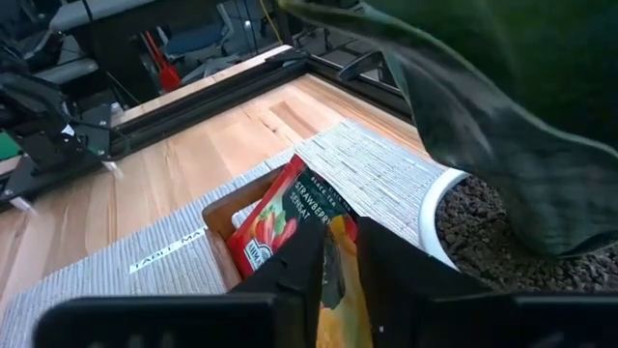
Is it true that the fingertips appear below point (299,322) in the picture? No.
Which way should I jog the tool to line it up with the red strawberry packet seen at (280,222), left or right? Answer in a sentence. For alignment with the red strawberry packet seen at (280,222), the direction of travel is left.
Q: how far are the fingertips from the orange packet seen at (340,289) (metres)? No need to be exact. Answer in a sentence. Measured from the fingertips, the orange packet seen at (340,289) is 0.03 metres away.
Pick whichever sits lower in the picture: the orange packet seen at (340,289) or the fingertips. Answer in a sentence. The orange packet seen at (340,289) is lower in the picture.
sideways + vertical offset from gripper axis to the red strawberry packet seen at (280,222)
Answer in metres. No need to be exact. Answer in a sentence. In the end effector's frame, pointing the fingers straight at the red strawberry packet seen at (280,222) calls for a shift of 0.03 metres left and 0.03 metres down.
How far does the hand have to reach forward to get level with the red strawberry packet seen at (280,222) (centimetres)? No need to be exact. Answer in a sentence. Ignoring sideways offset, the red strawberry packet seen at (280,222) is ahead of the fingertips along the tool axis by 6 centimetres.
